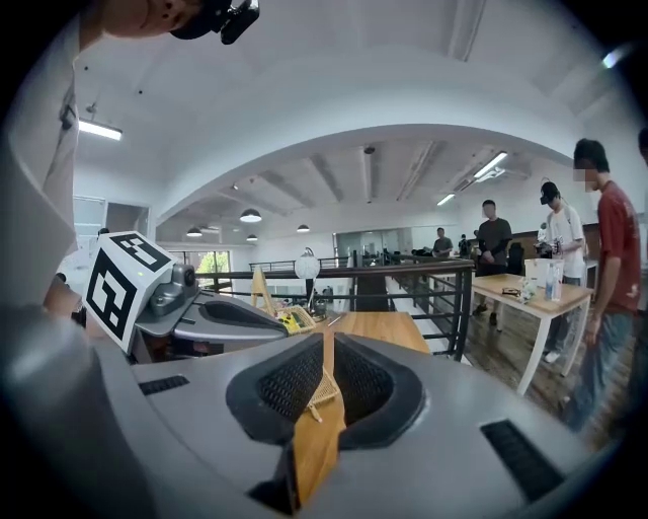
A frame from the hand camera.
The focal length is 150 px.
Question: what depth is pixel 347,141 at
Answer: approx. 1197 millimetres

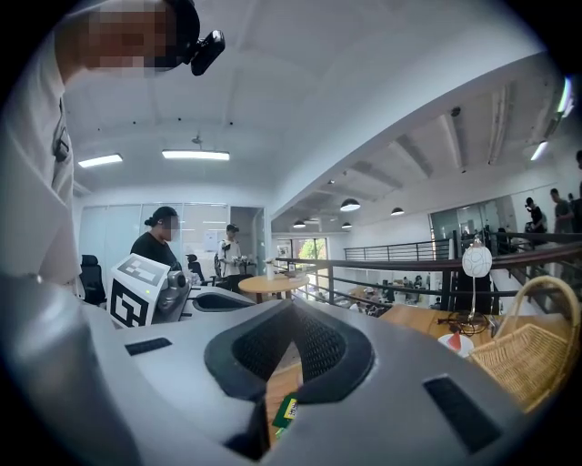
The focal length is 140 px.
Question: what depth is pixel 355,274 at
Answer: approx. 8225 millimetres

